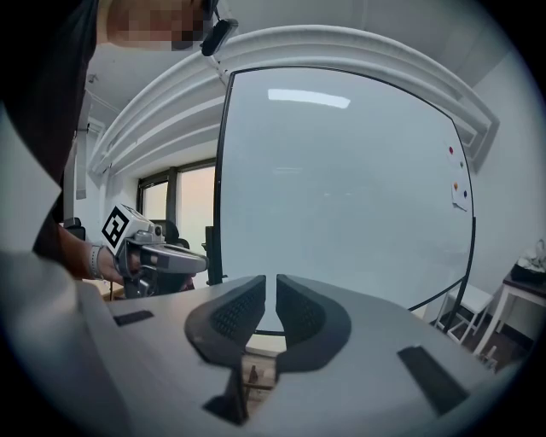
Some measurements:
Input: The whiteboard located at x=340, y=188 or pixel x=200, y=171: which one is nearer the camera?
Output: the whiteboard located at x=340, y=188
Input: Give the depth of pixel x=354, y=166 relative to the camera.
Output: 0.297 metres
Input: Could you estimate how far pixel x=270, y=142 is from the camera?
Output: 0.316 metres
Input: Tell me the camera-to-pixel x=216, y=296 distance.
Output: 0.065 metres
